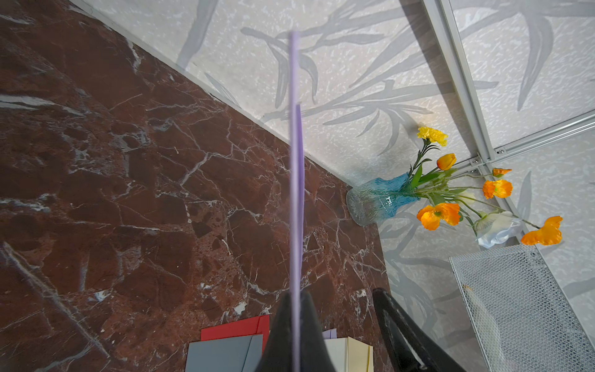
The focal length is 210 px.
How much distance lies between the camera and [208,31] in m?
0.383

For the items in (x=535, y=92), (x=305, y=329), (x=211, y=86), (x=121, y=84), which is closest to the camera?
(x=305, y=329)

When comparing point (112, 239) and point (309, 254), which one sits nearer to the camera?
point (112, 239)

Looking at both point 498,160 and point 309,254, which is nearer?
point 309,254

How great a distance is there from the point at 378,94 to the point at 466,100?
0.198m

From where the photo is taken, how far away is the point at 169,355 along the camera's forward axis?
0.248 metres

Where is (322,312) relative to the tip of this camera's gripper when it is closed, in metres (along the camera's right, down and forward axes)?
(0.056, 0.204, 0.351)

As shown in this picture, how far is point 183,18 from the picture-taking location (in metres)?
0.365

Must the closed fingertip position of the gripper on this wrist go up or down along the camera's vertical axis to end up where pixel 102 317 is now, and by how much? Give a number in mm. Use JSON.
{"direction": "down", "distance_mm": 81}

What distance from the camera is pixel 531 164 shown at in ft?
2.025

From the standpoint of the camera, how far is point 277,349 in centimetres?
6.3

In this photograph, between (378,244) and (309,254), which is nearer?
(309,254)

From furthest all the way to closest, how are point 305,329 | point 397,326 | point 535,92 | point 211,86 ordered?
point 535,92, point 211,86, point 397,326, point 305,329

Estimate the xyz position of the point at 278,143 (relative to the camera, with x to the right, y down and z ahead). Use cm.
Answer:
(-4.7, -10.2, 54.4)

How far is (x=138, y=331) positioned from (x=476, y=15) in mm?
690

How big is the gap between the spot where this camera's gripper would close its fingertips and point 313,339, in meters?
0.030

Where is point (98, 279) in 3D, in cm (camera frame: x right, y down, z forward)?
(-21.7, 9.7, 22.8)

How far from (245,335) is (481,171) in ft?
2.679

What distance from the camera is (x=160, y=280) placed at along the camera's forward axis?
0.267 meters

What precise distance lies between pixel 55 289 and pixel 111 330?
0.065 m

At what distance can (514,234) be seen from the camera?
0.432 metres

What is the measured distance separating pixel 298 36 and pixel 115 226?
411mm

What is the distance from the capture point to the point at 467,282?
0.568 metres

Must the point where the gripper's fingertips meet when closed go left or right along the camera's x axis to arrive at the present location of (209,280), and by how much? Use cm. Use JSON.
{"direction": "left", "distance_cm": 12.8}

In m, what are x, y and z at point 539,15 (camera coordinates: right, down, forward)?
(0.444, -0.291, 0.380)

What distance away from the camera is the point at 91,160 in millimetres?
260

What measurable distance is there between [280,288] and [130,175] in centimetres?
29.6
